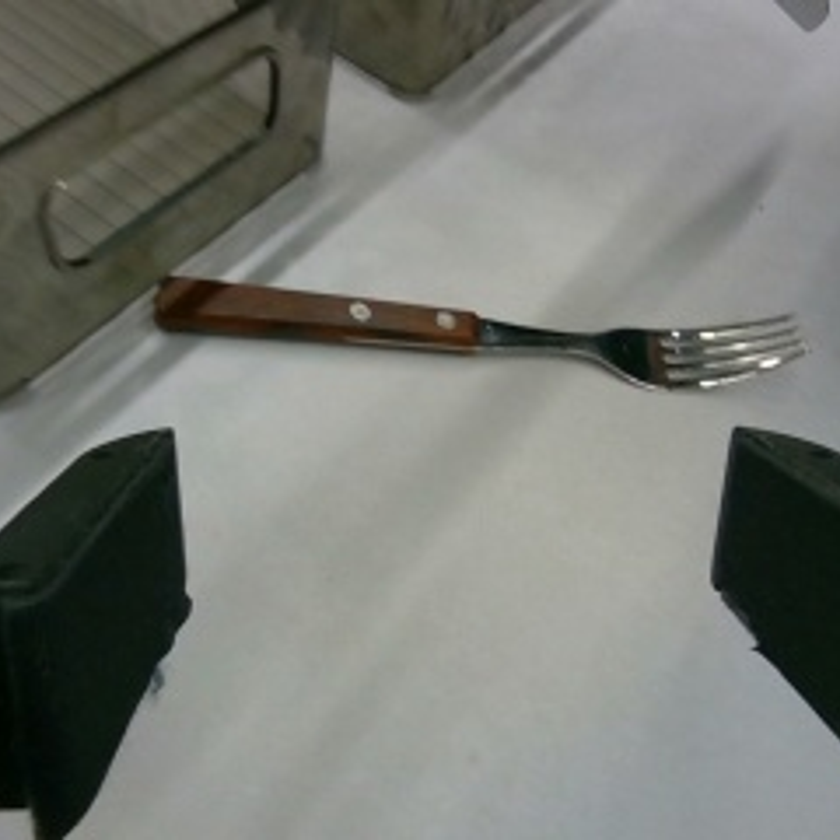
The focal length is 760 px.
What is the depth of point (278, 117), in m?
0.235
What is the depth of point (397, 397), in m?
0.233
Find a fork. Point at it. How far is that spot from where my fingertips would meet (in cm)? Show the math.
Where the fingertips would meet: pixel (456, 470), depth ~ 11.4 cm
Fork: pixel (474, 334), depth ~ 23.8 cm
Forward = object depth - fingertip depth = 23.8 - 11.4 = 12.4 cm
Right of the fingertips ~ 1.6 cm
Down from the fingertips ~ -3.5 cm
Straight-line distance = sqrt(forward**2 + right**2 + down**2) = sqrt(12.4**2 + 1.6**2 + (-3.5)**2) = 13.0 cm
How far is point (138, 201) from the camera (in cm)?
25.3
